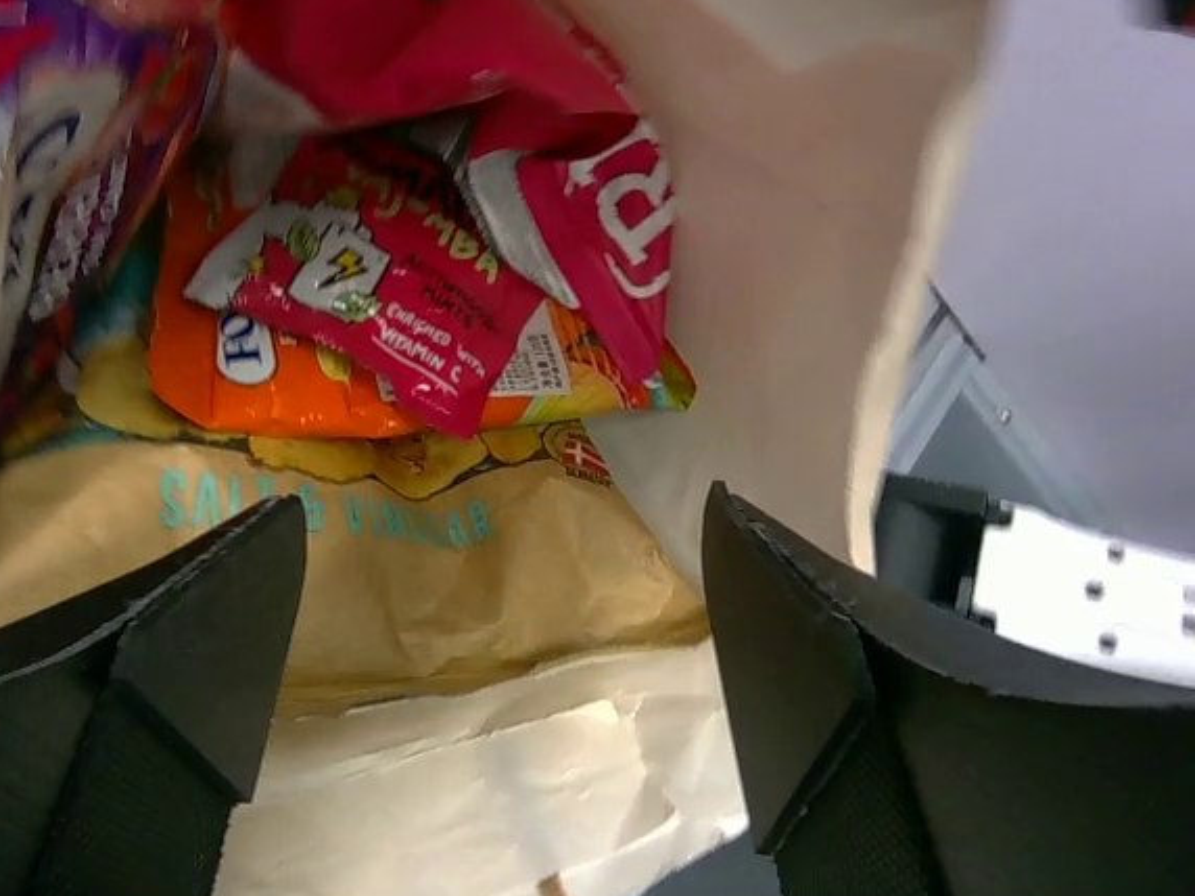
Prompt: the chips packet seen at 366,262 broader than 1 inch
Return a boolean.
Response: true

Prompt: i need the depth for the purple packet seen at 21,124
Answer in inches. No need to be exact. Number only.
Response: 5

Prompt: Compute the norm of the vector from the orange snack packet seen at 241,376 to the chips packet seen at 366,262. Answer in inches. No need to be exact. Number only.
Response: 2

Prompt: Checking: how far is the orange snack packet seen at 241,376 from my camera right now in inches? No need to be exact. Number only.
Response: 8

